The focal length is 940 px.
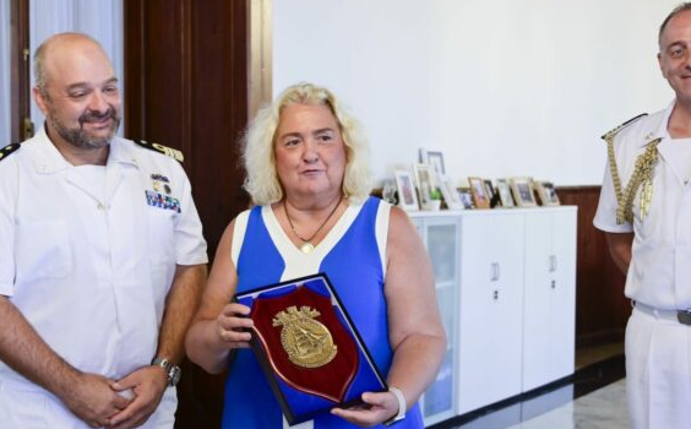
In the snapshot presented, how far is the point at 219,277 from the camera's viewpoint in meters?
2.12

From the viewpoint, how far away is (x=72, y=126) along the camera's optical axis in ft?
7.28

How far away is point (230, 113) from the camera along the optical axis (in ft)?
14.7

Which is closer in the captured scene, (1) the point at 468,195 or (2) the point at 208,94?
(2) the point at 208,94

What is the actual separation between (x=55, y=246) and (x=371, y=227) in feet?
2.47

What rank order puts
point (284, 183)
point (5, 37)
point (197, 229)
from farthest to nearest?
1. point (5, 37)
2. point (197, 229)
3. point (284, 183)

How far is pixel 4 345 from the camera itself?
213 cm

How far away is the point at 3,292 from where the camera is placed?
2148 millimetres

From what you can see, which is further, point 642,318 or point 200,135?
point 200,135

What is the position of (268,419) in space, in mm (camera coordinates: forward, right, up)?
(2034, -167, -446)

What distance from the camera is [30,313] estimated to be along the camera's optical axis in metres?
2.21

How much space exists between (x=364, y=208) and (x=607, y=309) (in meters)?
6.43

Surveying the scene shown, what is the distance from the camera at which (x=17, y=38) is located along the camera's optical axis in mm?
4089

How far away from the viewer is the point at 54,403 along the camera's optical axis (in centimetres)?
219

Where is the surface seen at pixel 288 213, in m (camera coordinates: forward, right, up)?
(2.17, -0.13, 0.00)

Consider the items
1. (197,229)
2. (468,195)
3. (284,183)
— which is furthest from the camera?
(468,195)

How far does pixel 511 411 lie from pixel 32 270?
4026mm

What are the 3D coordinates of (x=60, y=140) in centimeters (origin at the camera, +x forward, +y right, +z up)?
(228, -69, 18)

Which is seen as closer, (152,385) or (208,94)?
(152,385)

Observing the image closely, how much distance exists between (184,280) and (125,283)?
220 millimetres

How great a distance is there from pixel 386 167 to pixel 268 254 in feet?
11.7

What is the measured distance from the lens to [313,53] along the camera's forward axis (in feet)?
16.6

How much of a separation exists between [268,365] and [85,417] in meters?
0.58
